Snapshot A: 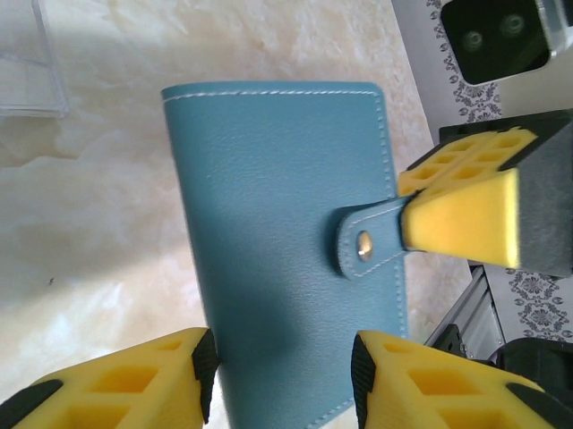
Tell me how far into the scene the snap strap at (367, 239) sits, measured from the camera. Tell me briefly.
11.5 cm from the camera.
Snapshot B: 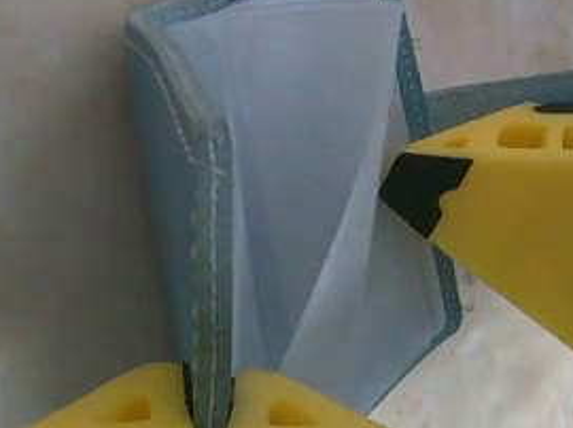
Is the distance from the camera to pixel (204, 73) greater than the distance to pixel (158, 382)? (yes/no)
yes
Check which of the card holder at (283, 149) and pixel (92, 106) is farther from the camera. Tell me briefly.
The more distant is the card holder at (283, 149).
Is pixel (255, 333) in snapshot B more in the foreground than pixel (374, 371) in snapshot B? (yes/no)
yes
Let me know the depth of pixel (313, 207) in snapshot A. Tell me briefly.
I'd say 10.6 cm.
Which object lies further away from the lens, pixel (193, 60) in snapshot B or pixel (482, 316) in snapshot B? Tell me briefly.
Pixel (482, 316) in snapshot B.
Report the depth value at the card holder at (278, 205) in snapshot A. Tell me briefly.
Around 9.9 cm.
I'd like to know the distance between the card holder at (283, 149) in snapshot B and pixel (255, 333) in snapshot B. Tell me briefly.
I get 3.6 cm.
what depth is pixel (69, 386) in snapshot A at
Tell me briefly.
I'd say 6.2 cm.
